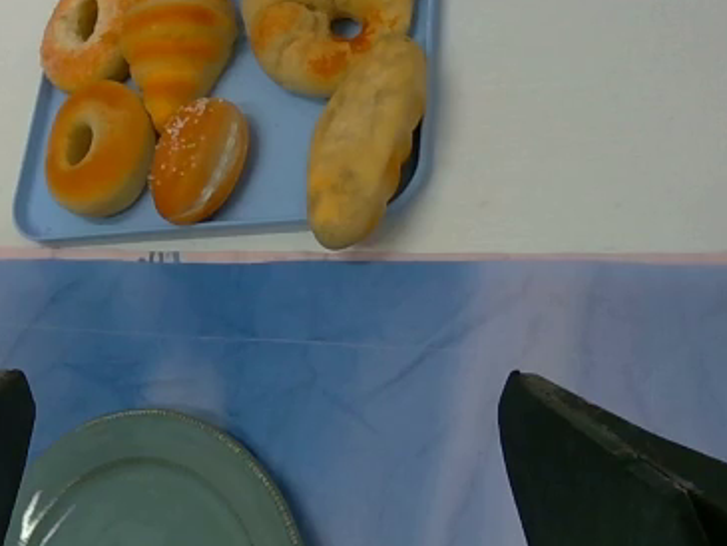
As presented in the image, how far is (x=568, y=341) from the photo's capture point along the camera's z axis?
15.52 inches

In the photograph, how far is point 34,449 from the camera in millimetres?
476

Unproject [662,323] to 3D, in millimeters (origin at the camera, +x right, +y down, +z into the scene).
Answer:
(137, 24, 383)

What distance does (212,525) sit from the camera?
415mm

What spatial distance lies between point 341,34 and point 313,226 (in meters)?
0.146

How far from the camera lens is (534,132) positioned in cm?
43.9

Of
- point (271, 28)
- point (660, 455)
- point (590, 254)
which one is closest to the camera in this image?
point (660, 455)

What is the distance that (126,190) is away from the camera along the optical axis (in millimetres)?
500

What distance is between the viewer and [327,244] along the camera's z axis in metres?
0.421

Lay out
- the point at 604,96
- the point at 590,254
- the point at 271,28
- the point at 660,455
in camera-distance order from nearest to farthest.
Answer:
1. the point at 660,455
2. the point at 590,254
3. the point at 604,96
4. the point at 271,28

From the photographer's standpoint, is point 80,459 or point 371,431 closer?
point 371,431

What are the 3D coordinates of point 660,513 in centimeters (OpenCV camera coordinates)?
(3.3, 2.7, 9.1)

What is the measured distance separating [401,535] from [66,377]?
0.240 meters

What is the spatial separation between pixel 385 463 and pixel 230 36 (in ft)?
0.969

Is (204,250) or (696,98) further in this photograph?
(204,250)

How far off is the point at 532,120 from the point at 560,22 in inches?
2.43

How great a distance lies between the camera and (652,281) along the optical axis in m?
0.391

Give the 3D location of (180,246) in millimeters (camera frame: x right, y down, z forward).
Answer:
(-118, -17, 494)

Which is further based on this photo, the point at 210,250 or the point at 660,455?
the point at 210,250

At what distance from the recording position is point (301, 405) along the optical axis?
42.8 centimetres

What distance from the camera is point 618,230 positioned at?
0.407m

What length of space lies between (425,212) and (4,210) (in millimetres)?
324

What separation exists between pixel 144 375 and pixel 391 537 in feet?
0.590
